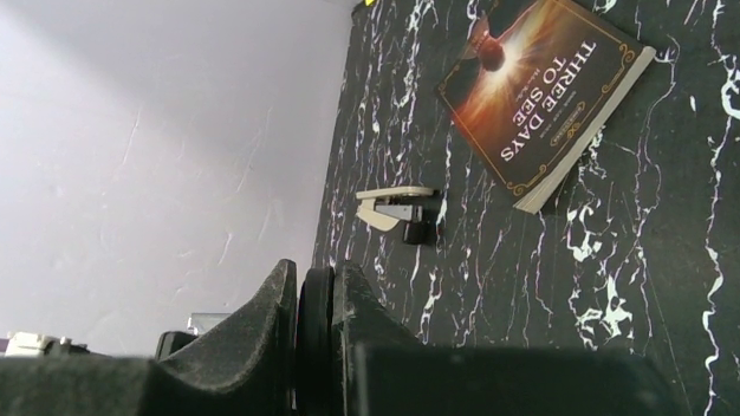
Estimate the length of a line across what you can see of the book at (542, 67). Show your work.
Real span: about 14.1 cm
Endpoints: (479, 154), (586, 9)
Span in the image = sqrt((586 - 479)^2 + (154 - 9)^2) = 180 px
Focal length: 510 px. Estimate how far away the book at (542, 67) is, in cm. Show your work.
Distance from the camera = focal length * real span / span in the image = 510 * 14.1 / 180 = 40.0 cm
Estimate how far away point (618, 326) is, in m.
0.33
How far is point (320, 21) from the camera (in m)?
0.94
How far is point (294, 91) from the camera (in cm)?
92.1
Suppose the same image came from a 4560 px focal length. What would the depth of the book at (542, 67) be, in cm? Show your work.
Distance from the camera = focal length * real span / span in the image = 4560 * 14.1 / 180 = 357.2 cm
